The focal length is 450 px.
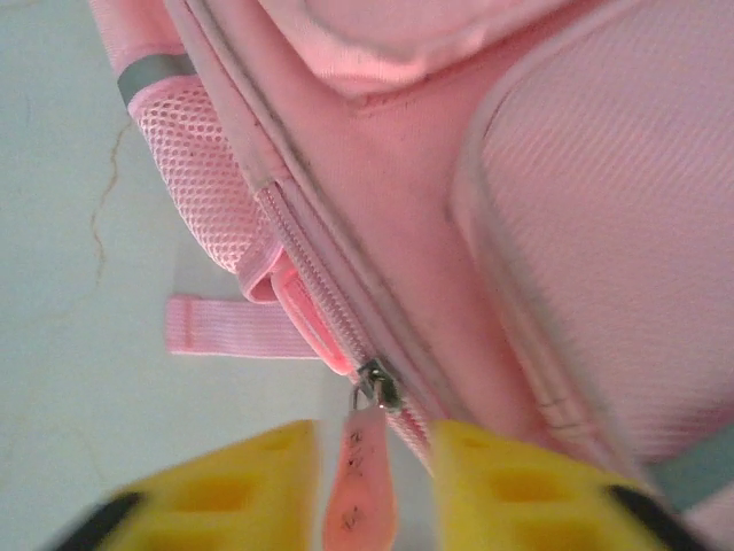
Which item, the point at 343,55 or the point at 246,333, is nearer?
the point at 343,55

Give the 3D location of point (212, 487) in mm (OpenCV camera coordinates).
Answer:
(-25, 34, 71)

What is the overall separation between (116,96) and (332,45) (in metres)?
0.152

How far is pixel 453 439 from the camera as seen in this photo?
0.080 meters

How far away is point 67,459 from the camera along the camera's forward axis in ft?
0.715

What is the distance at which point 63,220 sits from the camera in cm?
21.8

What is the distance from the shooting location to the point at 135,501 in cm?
6.2

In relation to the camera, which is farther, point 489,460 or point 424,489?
point 424,489

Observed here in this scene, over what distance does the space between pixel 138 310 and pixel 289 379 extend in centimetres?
8.1

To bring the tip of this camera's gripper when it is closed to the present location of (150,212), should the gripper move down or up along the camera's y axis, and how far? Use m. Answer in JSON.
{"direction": "up", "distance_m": 0.064}

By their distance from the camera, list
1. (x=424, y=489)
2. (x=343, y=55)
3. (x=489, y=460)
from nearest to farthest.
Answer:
(x=489, y=460) → (x=343, y=55) → (x=424, y=489)

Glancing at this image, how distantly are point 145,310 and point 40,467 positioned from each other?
0.313ft

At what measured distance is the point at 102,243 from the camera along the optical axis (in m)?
0.216

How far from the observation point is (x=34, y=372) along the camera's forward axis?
0.220m

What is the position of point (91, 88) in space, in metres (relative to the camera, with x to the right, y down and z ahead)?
(-0.134, -0.090, 0.217)

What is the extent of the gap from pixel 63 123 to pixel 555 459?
25.4 centimetres

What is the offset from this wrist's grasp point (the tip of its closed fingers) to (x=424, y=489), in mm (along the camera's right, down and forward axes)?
(23, 57, 100)

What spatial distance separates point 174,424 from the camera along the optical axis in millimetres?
212

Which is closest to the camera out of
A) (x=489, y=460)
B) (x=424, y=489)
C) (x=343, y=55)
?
(x=489, y=460)

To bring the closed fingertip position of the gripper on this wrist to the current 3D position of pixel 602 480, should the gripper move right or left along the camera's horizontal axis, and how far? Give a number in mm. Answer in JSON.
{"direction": "right", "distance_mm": 33}

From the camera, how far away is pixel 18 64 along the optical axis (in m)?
0.221

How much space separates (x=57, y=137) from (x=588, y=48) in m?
0.234

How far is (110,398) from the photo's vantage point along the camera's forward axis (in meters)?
0.216

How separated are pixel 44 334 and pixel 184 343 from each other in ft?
0.241

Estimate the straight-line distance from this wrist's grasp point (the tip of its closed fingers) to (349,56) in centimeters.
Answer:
9.3

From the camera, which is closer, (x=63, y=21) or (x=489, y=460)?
(x=489, y=460)

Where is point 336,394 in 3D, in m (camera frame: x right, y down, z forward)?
(-0.014, 0.054, 0.202)
